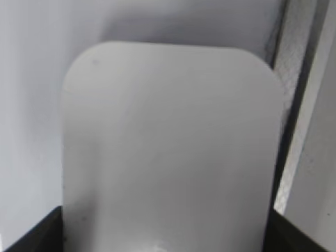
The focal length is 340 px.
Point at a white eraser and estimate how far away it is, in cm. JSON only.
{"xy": [168, 174], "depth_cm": 9.6}
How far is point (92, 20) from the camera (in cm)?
12.6
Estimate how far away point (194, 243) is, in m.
0.10
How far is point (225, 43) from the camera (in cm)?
12.4
